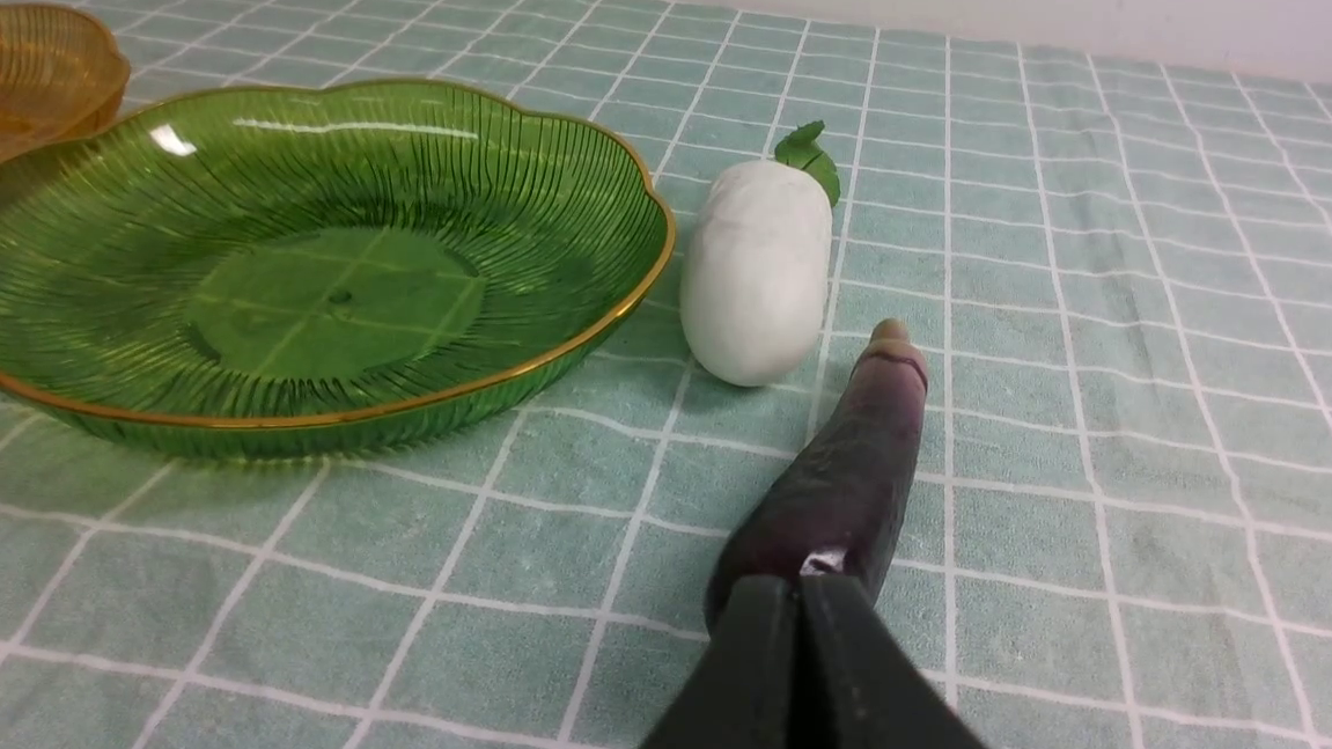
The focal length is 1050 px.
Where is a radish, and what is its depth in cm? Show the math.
Position in the image: (753, 286)
Opposite edges: (690, 243), (829, 259)
Apparent size = √((829 − 690)² + (259 − 243)²) = 140 px
Real size ≈ 5.0 cm
Depth = focal length × real size / apparent size = 1050 × 5.0 / 140 = 37.5 cm
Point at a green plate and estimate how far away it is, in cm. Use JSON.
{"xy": [316, 269], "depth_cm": 41.8}
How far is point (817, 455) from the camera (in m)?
0.298
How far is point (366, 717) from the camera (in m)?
0.259
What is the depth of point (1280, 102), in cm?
67.3
